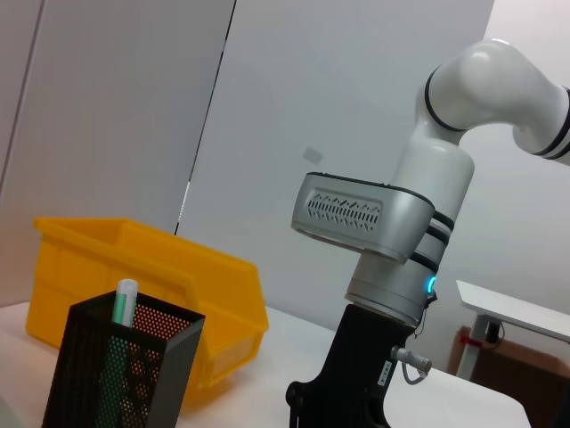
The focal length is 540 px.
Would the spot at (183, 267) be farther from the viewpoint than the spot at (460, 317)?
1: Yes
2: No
2: No
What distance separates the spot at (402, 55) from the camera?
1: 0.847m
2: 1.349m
1: 0.847m
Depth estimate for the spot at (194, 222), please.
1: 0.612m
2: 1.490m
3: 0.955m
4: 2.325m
3: 0.955m
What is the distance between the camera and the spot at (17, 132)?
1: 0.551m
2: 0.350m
1: 0.551m
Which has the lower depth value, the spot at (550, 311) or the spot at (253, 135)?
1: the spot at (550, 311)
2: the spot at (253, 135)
2: the spot at (253, 135)
